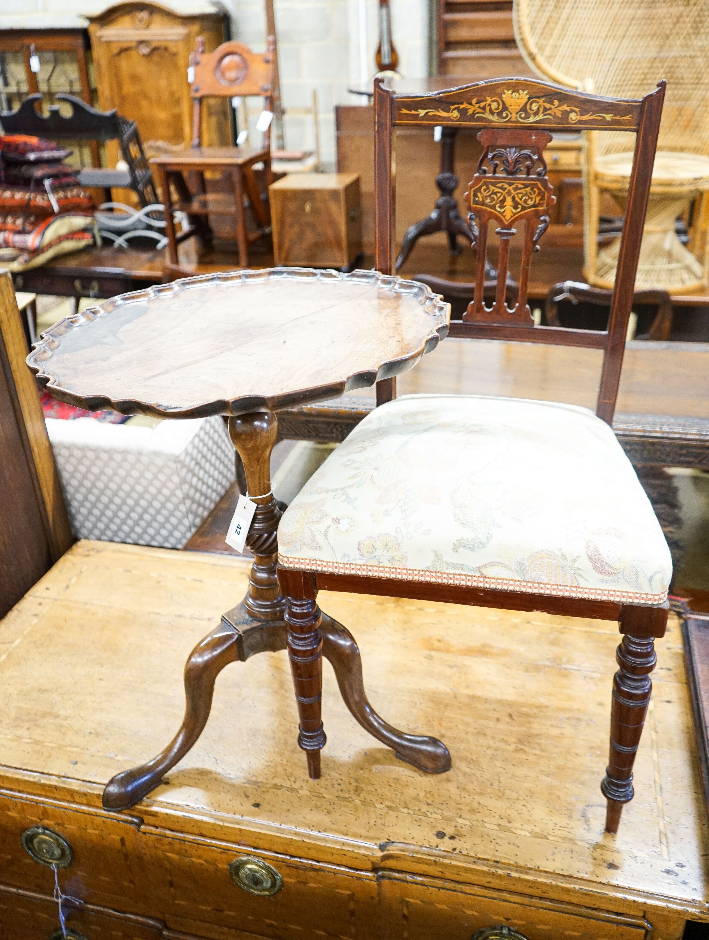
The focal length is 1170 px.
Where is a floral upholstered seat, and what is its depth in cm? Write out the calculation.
Pixel: (481, 502)
Edges: (300, 491), (655, 519)
Size in the image = √((655 - 300)² + (519 - 491)²) = 356 px
Actual size ≈ 44.0 cm
Depth = focal length × actual size / size in the image = 1170 × 44.0 / 356 = 144.6 cm
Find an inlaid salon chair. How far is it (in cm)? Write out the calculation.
Pixel: (492, 451)
Edges: (447, 767), (526, 84)
Size in the image = √((526 - 447)² + (767 - 84)²) = 688 px
Actual size ≈ 86.6 cm
Depth = focal length × actual size / size in the image = 1170 × 86.6 / 688 = 147.3 cm
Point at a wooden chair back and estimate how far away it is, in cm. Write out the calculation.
Pixel: (523, 199)
Edges: (475, 84), (610, 422)
Size in the image = √((610 - 475)² + (422 - 84)²) = 364 px
Actual size ≈ 52.2 cm
Depth = focal length × actual size / size in the image = 1170 × 52.2 / 364 = 167.8 cm
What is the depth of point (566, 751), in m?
1.65
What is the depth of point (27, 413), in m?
1.95
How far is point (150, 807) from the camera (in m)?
1.57
